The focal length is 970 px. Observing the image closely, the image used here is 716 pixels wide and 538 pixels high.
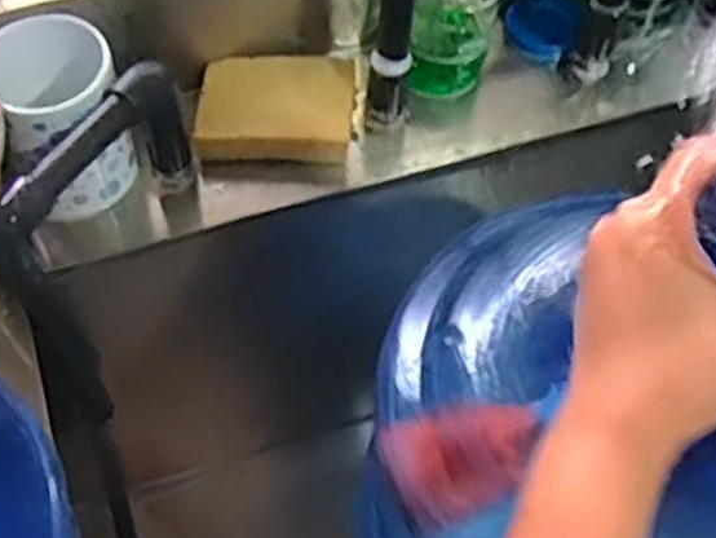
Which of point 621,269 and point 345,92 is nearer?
point 621,269

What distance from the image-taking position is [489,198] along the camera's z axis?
728 mm

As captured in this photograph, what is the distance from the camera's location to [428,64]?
672 mm

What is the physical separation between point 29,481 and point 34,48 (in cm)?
27.5

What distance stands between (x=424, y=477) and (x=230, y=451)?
2.064 ft

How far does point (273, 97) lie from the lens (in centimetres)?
64.0

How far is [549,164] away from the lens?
0.72m

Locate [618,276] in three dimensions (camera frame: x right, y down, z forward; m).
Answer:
(0.096, 0.003, 0.371)

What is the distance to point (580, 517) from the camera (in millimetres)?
349

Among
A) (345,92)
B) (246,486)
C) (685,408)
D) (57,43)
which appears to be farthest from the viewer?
(246,486)

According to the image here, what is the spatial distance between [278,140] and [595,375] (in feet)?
1.03

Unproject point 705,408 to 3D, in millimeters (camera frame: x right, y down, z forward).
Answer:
(123, 50, 355)

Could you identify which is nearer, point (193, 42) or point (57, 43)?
point (57, 43)

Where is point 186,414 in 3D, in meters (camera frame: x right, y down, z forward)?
(-0.182, 0.154, 1.015)

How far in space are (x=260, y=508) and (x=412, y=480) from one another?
0.64m

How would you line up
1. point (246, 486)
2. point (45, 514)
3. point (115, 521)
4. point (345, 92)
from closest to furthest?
point (45, 514), point (345, 92), point (115, 521), point (246, 486)

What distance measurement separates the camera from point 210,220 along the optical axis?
0.69 meters

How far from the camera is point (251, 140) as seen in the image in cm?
63.2

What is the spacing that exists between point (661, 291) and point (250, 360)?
73.8 cm

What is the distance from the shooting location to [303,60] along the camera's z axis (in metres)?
0.66

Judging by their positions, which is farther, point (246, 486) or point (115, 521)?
point (246, 486)

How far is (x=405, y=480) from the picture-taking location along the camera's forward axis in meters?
0.44

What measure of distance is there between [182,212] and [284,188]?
2.93 inches
